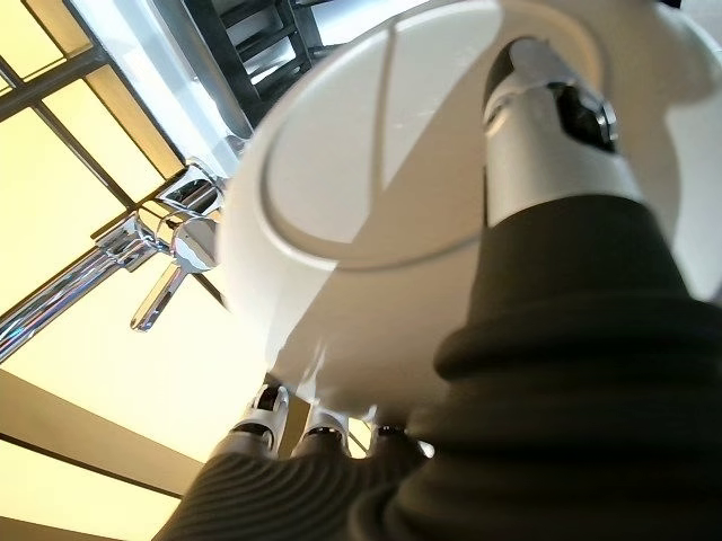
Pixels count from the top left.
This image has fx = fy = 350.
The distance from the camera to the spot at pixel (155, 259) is 31.4 cm.
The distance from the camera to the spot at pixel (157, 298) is 27.0 cm.
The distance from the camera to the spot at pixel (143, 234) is 29.8 cm.
